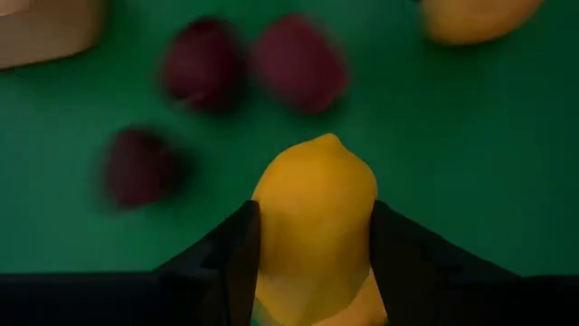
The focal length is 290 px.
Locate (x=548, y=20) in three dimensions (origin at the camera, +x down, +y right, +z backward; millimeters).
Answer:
(-116, 205, -231)

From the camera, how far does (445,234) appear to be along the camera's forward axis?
0.22 metres

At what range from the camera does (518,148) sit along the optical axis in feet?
0.72

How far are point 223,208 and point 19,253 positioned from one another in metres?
0.23

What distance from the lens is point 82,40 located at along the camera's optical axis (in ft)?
1.04

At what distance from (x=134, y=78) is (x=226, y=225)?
0.962 ft

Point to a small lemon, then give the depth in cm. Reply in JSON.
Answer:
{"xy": [316, 230], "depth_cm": 9.5}

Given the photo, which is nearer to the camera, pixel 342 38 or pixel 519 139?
pixel 519 139

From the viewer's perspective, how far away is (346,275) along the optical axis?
101 mm

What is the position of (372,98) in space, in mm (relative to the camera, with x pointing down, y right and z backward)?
(-58, 69, -251)

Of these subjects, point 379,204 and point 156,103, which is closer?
point 379,204

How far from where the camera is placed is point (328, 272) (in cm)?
9.8

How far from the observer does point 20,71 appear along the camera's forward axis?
350mm

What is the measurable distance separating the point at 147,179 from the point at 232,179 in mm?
69

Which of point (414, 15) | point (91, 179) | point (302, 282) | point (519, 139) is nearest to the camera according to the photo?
point (302, 282)

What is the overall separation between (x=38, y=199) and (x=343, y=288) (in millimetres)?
353

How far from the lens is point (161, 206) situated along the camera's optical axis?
0.27m

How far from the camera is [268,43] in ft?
0.73
